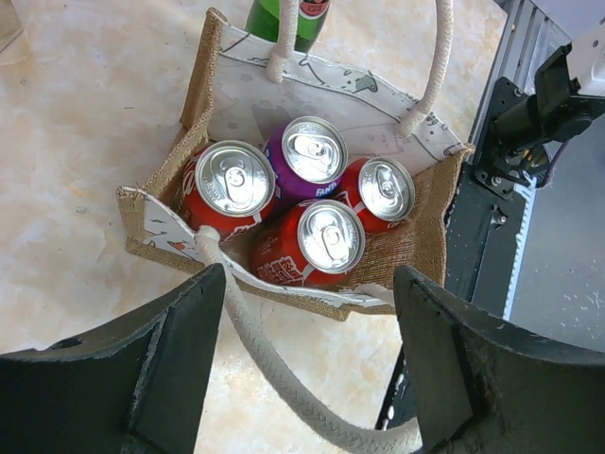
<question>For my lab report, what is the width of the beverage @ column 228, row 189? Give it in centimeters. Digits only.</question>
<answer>6.0</answer>
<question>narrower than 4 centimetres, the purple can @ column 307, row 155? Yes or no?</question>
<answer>no</answer>
